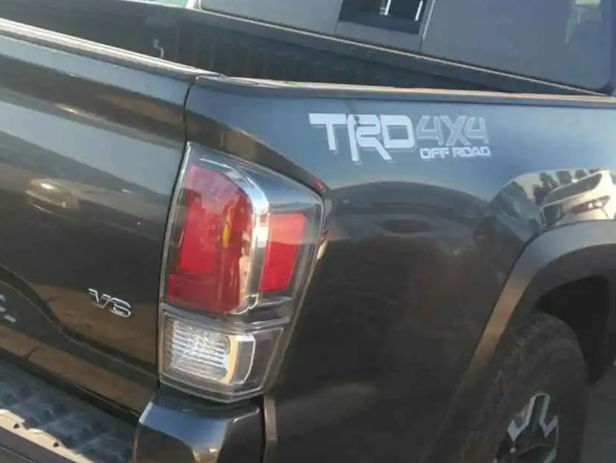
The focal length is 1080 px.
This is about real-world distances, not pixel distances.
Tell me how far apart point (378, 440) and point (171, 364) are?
557 mm

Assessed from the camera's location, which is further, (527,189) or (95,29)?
(95,29)

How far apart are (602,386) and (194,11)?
282 centimetres

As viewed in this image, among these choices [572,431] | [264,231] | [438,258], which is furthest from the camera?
[572,431]

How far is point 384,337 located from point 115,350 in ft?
1.79

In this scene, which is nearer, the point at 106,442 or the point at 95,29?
the point at 106,442

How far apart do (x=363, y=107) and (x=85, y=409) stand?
0.81 m

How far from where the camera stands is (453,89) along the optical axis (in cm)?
315

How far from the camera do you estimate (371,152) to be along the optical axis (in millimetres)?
2100

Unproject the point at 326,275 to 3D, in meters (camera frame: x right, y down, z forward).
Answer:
(0.03, 0.08, 2.00)

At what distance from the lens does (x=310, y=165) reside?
196cm

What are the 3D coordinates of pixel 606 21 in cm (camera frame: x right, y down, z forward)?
(94, -66, 351)

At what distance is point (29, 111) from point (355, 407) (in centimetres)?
87

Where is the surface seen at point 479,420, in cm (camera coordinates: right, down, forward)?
(41, 46, 266)

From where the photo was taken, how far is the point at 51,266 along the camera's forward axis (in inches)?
82.3

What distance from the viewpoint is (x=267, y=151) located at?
6.19ft

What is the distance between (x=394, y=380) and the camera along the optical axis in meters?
2.26

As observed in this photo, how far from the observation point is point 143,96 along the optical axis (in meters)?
1.92

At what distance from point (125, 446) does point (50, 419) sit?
0.17m

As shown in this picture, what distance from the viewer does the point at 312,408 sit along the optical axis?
207cm

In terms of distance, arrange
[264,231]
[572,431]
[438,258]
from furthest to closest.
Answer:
[572,431] > [438,258] > [264,231]

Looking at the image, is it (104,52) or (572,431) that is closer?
(104,52)

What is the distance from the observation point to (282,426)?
201 cm
